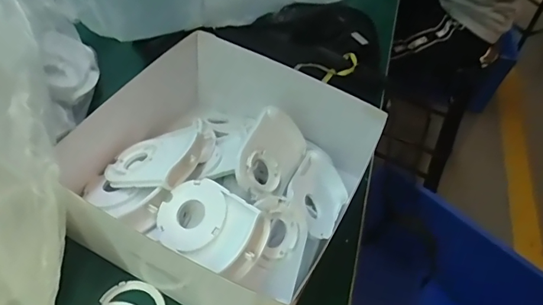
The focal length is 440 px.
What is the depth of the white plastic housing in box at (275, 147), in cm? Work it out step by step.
Endpoints: (288, 115), (246, 190)
Real size ≈ 7.3 cm
Size in pixels = √((288 - 246)² + (190 - 115)²) = 86 px
Distance = focal length · real size / size in pixels = 440 · 7.3 / 86 = 37.3 cm
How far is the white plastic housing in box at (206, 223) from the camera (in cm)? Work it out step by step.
Endpoints: (161, 203), (260, 254)
Real size ≈ 7.9 cm
Size in pixels = √((260 - 161)² + (254 - 203)²) = 111 px
Distance = focal length · real size / size in pixels = 440 · 7.9 / 111 = 31.3 cm
